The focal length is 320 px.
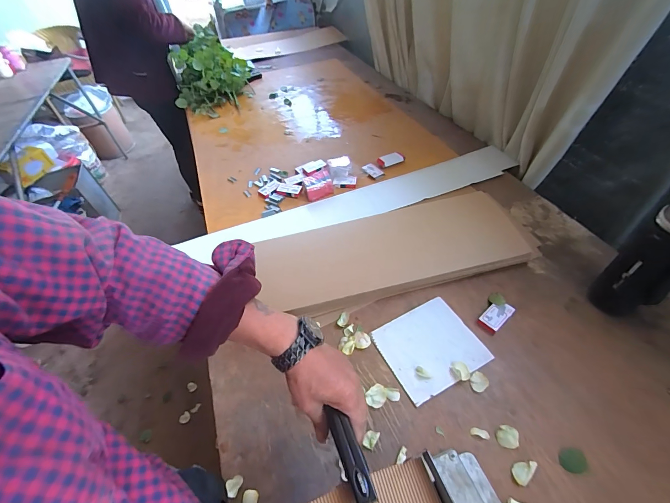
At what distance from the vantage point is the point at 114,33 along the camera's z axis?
1.25 meters

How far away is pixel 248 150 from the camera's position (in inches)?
43.04

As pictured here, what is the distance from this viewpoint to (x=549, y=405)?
1.726ft

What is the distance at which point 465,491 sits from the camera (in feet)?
1.43

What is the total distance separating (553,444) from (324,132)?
3.471 feet

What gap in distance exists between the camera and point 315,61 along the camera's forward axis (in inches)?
62.25

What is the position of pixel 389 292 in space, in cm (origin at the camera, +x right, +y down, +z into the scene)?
(11.3, 8.6, 66.5)

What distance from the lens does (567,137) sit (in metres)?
0.74

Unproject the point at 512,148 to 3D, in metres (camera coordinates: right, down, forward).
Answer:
(0.525, -0.304, 0.941)

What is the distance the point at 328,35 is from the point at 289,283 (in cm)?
171.8

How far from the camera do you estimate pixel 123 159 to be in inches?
91.85

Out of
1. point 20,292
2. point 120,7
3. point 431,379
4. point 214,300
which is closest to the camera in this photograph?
point 20,292

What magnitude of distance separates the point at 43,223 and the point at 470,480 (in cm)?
57.3

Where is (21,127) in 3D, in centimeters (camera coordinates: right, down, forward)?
(-146.1, -57.8, 148.2)

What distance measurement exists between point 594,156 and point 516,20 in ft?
1.33

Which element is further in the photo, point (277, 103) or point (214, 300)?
point (277, 103)

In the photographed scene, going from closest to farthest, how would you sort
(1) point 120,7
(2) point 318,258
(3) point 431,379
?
(3) point 431,379, (2) point 318,258, (1) point 120,7

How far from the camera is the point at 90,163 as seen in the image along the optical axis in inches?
77.73

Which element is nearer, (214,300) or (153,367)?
(214,300)

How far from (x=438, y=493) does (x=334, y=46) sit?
1.96 m

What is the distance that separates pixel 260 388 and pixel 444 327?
36.4cm

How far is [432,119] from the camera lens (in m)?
1.17

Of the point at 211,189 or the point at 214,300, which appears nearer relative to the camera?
the point at 214,300
